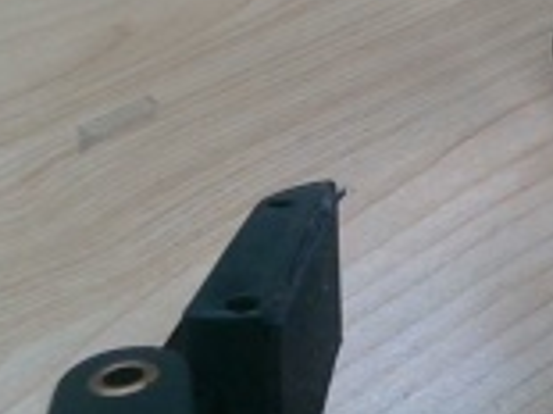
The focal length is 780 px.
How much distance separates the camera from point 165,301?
0.578 ft

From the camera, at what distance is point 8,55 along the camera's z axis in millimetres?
242

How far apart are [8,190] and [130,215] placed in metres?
0.032

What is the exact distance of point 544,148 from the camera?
192 mm

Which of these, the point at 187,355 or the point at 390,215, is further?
the point at 390,215

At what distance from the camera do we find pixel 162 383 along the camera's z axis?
0.233 feet

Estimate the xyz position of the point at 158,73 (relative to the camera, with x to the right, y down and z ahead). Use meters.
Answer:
(-0.032, -0.038, 0.230)

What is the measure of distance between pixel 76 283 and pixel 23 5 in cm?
11.5

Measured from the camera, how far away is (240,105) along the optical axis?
217mm

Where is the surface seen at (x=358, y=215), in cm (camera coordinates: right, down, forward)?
(2.0, 0.2, 18.5)

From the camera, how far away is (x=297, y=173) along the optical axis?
0.647 feet

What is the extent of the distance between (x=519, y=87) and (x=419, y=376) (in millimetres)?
95

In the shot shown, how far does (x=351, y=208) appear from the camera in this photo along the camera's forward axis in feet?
0.614

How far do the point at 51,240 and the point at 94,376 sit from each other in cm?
12.4

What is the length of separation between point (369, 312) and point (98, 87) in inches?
4.20

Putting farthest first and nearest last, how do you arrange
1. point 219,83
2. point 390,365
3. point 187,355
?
point 219,83, point 390,365, point 187,355

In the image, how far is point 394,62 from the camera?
0.221 meters

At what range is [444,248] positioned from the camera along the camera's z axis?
17.5 cm

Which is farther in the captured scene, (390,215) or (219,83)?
(219,83)

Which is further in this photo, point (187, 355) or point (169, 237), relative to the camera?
point (169, 237)

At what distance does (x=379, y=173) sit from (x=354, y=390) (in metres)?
0.060

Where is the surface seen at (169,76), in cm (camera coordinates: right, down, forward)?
(-2.9, -3.7, 22.8)

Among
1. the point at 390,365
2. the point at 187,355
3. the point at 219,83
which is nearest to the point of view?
the point at 187,355
